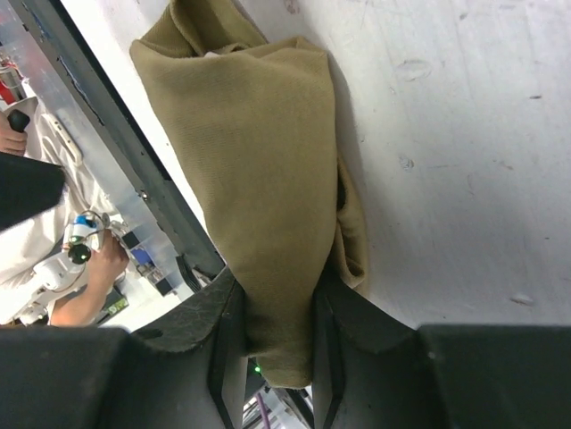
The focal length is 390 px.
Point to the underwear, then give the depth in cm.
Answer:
(260, 162), 8.7 cm

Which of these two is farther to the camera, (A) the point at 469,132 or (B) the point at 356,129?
(B) the point at 356,129

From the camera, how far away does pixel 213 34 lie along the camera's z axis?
0.342 ft

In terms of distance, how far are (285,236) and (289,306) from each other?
0.021 m

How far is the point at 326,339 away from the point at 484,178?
0.046 metres

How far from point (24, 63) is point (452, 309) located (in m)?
0.679

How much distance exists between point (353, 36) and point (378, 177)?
0.111 feet

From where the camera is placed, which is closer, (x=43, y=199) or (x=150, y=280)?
(x=43, y=199)

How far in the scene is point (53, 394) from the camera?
0.099 ft

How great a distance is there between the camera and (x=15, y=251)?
0.988 metres

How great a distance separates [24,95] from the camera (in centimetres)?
95.2

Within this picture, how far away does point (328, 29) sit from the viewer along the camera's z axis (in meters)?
0.081

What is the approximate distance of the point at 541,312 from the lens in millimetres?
80

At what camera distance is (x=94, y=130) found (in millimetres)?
399

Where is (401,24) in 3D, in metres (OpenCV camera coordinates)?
(0.020, -0.033, 0.067)

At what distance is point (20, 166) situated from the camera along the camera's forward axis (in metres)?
0.129

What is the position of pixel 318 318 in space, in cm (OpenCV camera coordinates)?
(0.8, 2.6, 9.8)

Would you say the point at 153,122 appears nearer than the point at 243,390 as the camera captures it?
No
